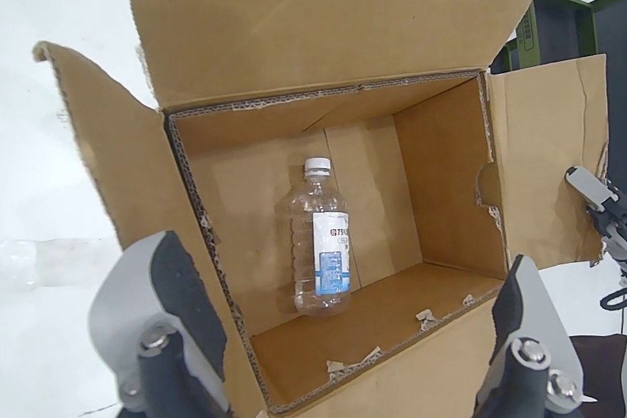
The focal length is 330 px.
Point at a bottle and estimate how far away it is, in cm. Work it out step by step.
Location: (318, 210)
Opposite edges: (315, 157), (324, 315)
Size in the image = √((324 − 315)² + (315 − 157)²) = 158 px
Real size ≈ 18.7 cm
Distance = focal length × real size ÷ size in the image = 330 × 18.7 ÷ 158 = 39.1 cm
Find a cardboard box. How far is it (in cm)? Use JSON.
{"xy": [342, 22], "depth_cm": 20.4}
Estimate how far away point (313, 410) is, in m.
0.256
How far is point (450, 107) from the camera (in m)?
0.374
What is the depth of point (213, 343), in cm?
9.9
